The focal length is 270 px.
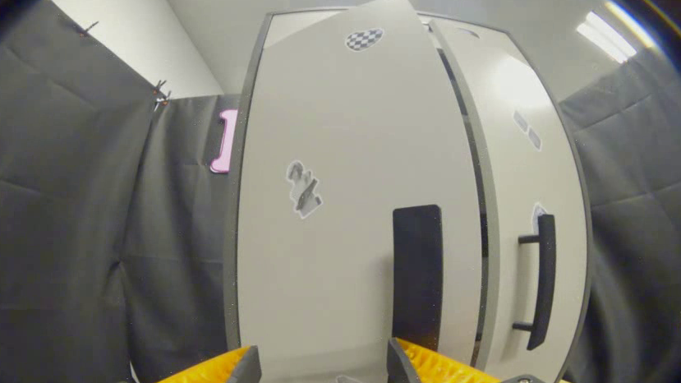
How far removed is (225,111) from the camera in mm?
1124

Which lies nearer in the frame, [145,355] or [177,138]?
[145,355]

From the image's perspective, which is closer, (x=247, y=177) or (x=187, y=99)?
(x=247, y=177)

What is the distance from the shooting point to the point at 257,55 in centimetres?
42.0

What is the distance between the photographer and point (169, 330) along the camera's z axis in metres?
0.697

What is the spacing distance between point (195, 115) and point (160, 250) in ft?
2.395

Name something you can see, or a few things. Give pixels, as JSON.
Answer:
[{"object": "black handle", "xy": [416, 278]}]

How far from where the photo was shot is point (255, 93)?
1.240ft

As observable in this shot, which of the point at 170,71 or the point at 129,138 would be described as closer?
the point at 129,138

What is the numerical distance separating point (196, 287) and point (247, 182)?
0.748 meters

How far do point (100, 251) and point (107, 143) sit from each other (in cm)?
49.1

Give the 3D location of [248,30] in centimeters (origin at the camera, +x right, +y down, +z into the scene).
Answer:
(-79.1, -171.5, 189.3)

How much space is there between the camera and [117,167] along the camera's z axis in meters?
0.785

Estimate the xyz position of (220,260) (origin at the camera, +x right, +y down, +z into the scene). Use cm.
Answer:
(-43.8, 28.4, 85.7)

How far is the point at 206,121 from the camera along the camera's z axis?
3.551ft

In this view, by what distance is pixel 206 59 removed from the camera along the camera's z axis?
2180 millimetres

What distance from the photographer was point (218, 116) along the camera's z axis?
110.6 centimetres

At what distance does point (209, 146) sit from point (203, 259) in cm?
55.0
